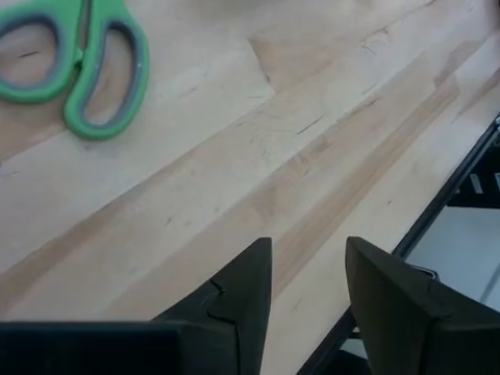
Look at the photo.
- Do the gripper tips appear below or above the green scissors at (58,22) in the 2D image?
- below
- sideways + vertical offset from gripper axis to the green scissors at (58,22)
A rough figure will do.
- left 0.12 metres, then up 0.08 metres
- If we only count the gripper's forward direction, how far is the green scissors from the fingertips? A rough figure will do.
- ~0.09 metres
